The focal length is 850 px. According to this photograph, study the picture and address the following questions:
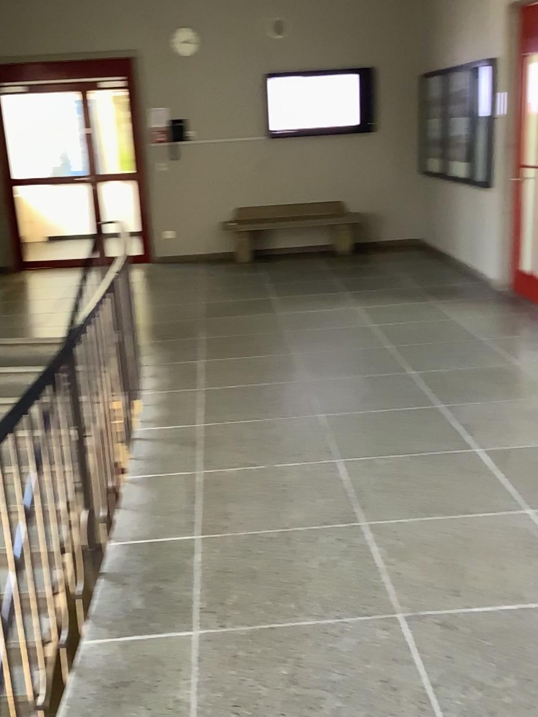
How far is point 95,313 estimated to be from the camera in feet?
12.4

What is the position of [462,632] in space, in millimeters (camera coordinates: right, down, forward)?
(620, 876, 2728)

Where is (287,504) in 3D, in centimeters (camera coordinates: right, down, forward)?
(8, 64, 370)

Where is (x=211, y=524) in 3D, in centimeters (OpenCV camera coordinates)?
(-24, 70, 356)

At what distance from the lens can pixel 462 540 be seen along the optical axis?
3301 mm

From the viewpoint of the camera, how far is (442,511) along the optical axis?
3.54m

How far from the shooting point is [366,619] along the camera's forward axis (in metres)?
2.82

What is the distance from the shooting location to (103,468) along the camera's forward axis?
3417 millimetres

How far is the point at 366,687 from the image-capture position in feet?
8.16

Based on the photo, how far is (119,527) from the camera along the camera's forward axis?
3590 millimetres

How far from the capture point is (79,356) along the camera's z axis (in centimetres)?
350

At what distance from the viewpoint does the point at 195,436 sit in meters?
4.50
